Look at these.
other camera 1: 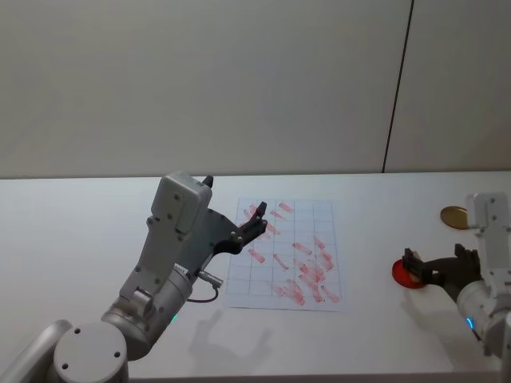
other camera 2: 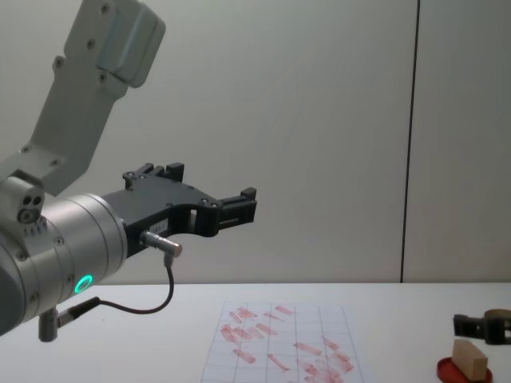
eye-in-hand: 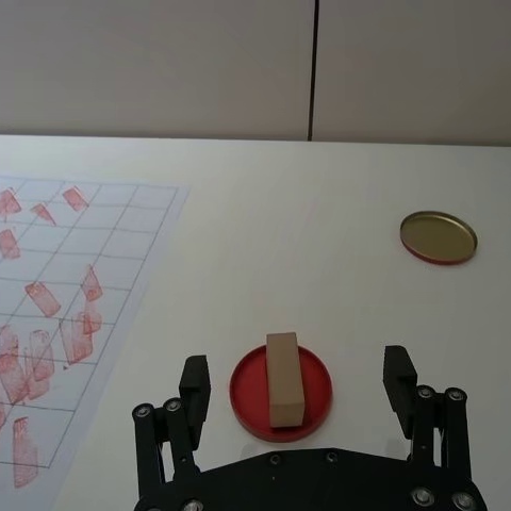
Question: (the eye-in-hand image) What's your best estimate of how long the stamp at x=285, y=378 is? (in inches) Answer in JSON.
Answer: {"value_in": 2.3}

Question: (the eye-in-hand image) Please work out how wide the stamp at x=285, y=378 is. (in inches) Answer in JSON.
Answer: {"value_in": 0.8}

